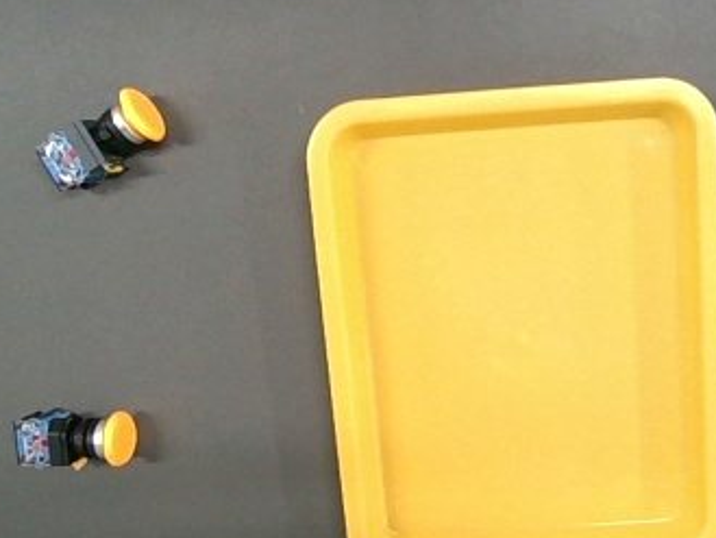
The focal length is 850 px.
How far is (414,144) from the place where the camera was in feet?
1.878

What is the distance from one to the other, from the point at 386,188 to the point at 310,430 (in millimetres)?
182

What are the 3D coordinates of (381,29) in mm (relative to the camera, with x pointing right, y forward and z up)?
(17, 573, 159)

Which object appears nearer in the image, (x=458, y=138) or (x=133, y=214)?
(x=458, y=138)

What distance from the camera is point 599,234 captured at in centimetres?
56.1

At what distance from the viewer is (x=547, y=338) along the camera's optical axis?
22.58 inches

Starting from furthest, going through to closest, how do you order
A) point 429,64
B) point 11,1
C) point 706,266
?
point 11,1, point 429,64, point 706,266

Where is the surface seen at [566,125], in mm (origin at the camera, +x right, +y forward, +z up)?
(140, 557, 96)

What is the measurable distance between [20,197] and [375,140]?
25.6cm

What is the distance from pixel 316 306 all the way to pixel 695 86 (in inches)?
11.73

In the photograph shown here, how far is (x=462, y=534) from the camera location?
599 millimetres

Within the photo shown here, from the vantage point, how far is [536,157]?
0.562m

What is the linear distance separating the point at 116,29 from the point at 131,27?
1.1 centimetres

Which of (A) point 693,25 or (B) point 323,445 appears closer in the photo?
(A) point 693,25

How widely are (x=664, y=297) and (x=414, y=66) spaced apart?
0.758 feet

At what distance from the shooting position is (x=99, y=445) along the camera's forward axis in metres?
0.610

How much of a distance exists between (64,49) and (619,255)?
404 mm

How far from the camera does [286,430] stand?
2.018 ft

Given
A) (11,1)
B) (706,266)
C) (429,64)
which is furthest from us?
(11,1)

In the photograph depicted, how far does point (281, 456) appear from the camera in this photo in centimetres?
61.8

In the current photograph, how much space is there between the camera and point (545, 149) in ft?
1.837

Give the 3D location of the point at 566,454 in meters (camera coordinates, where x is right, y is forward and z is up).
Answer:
(0.148, 0.581, -0.132)
